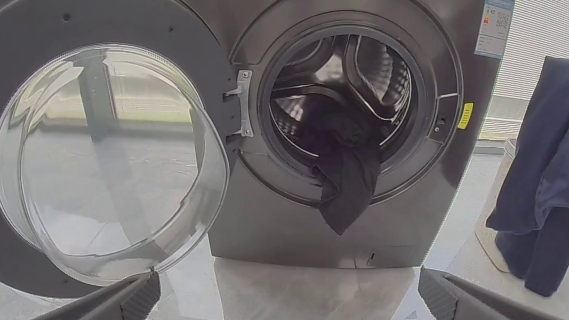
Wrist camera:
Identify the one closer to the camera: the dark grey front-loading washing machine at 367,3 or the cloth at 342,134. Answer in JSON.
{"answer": "dark grey front-loading washing machine"}

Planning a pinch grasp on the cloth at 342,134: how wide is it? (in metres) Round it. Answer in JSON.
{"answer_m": 0.14}

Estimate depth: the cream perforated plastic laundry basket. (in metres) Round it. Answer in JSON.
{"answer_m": 0.74}

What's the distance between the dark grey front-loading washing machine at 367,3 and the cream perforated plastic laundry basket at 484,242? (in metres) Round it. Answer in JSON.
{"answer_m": 0.84}

